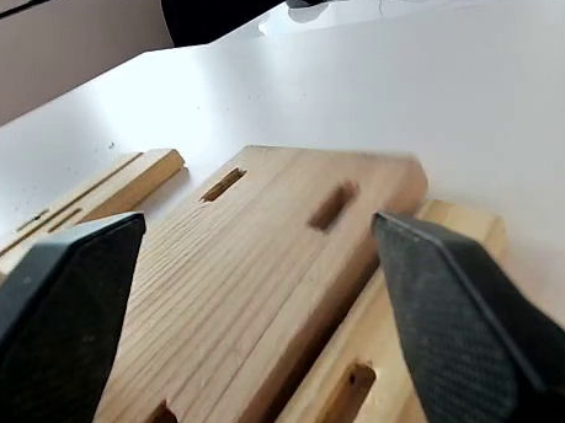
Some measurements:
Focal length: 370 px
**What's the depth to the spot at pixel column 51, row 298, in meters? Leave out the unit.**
0.063

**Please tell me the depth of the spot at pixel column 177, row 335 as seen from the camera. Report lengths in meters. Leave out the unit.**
0.159

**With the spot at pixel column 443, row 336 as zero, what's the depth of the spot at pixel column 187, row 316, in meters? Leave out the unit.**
0.095

